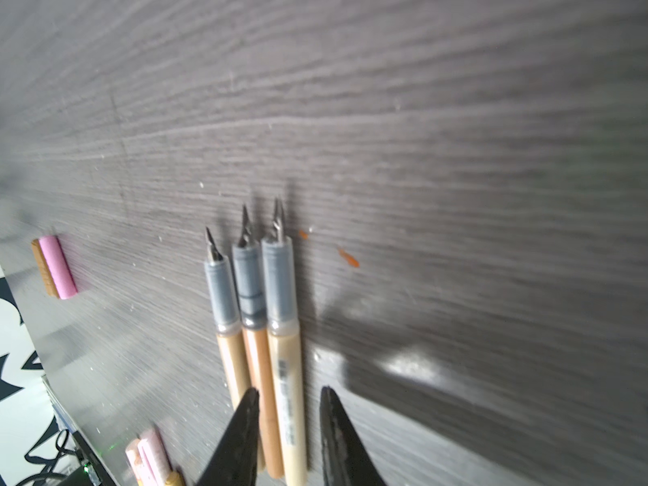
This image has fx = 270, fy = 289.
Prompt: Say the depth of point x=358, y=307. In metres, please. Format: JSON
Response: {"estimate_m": 0.088}

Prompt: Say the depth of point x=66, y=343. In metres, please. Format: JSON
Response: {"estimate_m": 0.340}

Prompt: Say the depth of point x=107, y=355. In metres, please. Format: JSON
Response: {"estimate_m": 0.247}

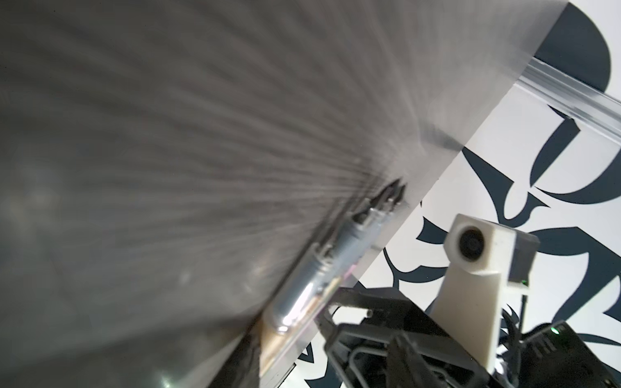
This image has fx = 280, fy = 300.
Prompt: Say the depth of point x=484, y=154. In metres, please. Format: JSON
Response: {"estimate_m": 0.488}

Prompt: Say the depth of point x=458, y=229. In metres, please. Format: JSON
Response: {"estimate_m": 0.191}

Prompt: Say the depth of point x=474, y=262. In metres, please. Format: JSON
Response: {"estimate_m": 0.172}

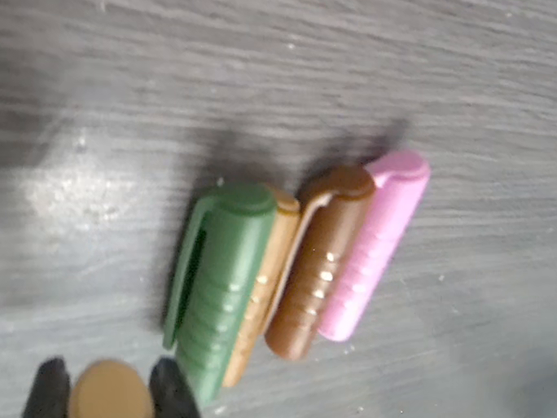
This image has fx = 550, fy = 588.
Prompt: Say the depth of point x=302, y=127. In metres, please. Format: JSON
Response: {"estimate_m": 0.138}

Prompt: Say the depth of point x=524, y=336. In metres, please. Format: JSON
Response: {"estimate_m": 0.345}

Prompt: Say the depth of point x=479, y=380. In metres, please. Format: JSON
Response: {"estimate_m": 0.346}

